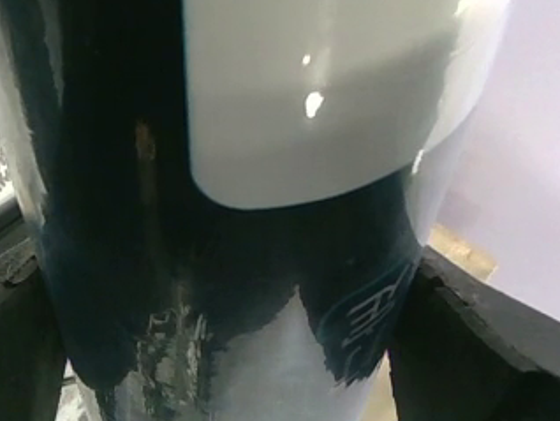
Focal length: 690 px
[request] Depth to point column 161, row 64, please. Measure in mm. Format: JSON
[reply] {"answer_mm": 65}
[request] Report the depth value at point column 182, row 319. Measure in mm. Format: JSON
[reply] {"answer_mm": 92}
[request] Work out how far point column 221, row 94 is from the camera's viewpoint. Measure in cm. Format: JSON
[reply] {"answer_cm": 6.7}
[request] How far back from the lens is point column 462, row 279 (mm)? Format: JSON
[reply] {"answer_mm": 114}
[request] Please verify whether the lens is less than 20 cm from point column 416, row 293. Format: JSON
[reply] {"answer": true}
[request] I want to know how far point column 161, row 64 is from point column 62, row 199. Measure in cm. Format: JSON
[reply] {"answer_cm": 2.7}
